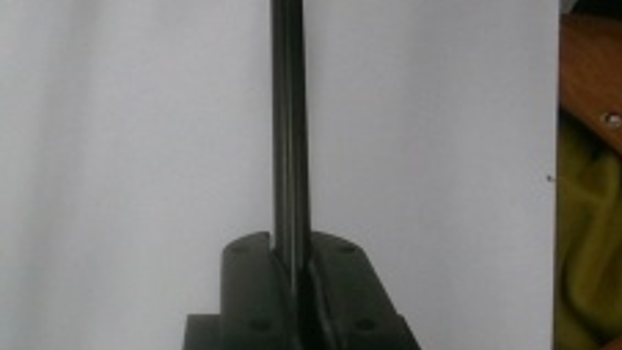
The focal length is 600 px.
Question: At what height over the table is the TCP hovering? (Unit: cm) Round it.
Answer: 6

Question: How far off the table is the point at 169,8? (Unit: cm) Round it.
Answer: 0

